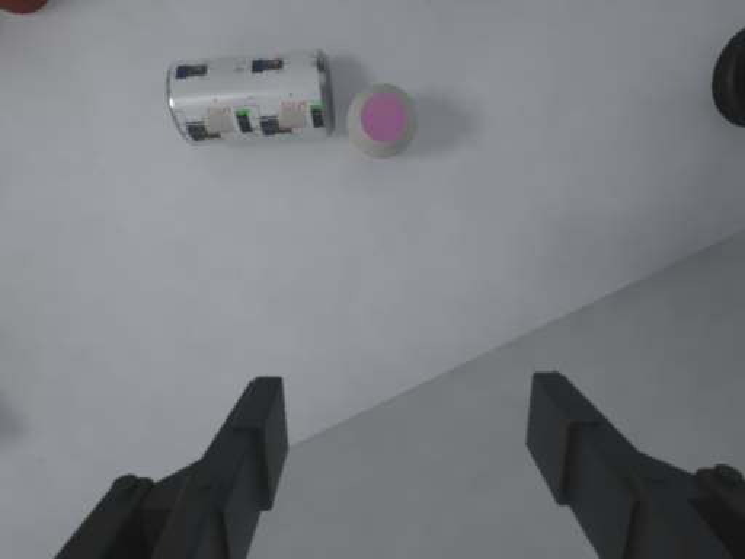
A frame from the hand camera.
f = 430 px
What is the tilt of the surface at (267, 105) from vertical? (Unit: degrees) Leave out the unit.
74
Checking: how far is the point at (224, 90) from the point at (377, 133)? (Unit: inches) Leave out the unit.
5
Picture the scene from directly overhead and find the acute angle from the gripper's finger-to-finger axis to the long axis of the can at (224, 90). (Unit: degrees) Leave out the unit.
3
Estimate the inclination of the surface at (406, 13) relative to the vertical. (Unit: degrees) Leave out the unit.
90
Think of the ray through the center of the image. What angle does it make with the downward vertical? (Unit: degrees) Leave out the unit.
16
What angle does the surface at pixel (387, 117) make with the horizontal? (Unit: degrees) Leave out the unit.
0
